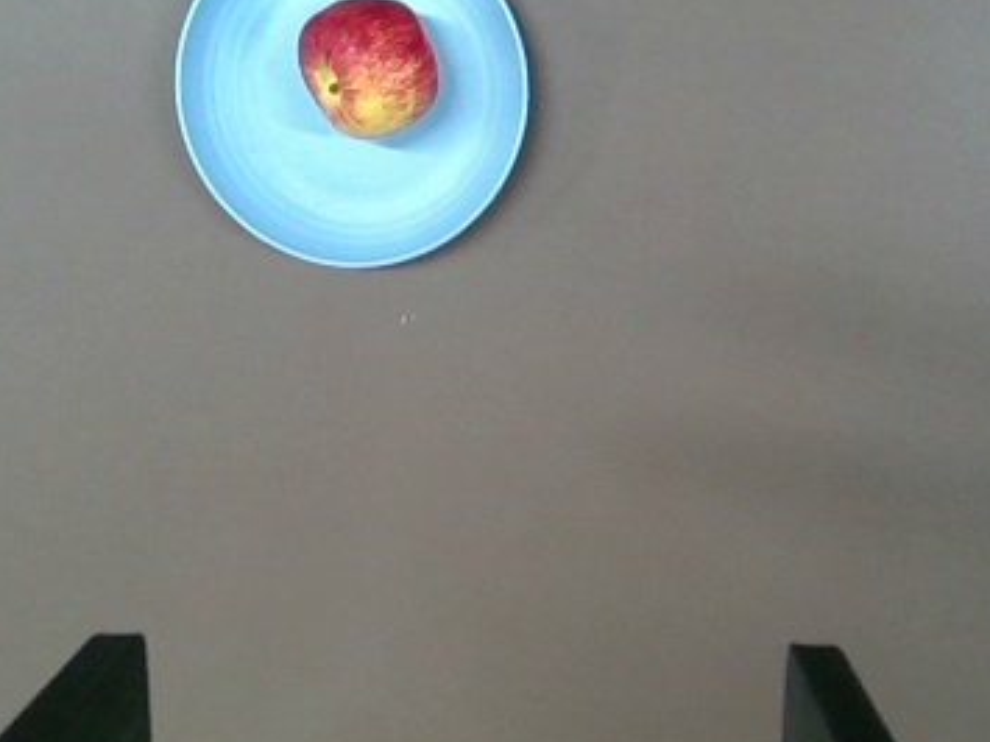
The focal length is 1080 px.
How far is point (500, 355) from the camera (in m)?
0.653
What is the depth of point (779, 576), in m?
0.671
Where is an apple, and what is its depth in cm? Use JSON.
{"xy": [372, 68], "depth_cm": 54.9}
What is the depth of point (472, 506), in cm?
67.1
